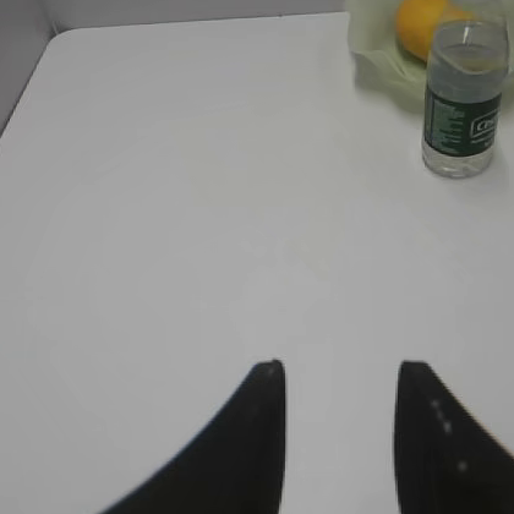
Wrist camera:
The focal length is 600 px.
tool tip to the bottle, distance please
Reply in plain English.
About 359 millimeters straight-line.
